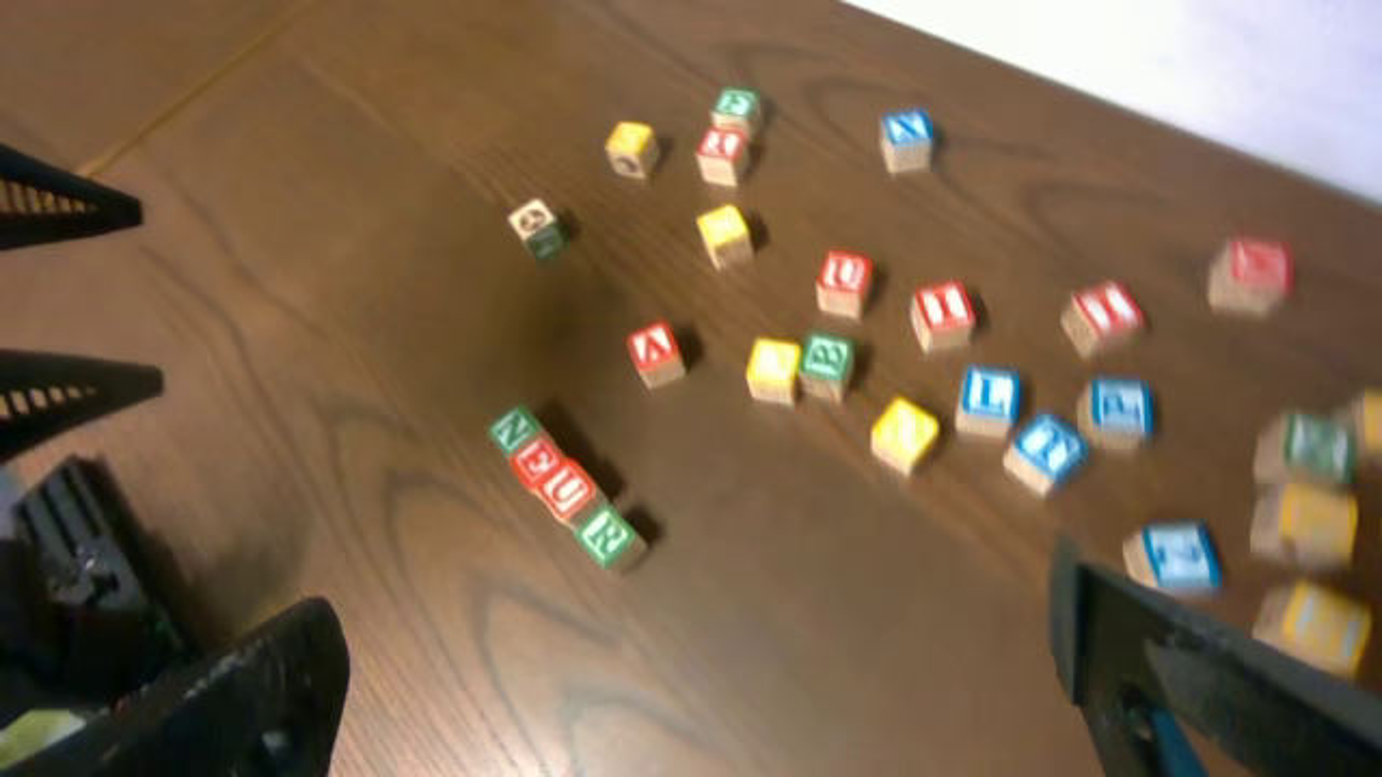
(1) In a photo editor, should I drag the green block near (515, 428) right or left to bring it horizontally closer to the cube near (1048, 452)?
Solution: Right.
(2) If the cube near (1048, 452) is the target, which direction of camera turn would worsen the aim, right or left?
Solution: Left.
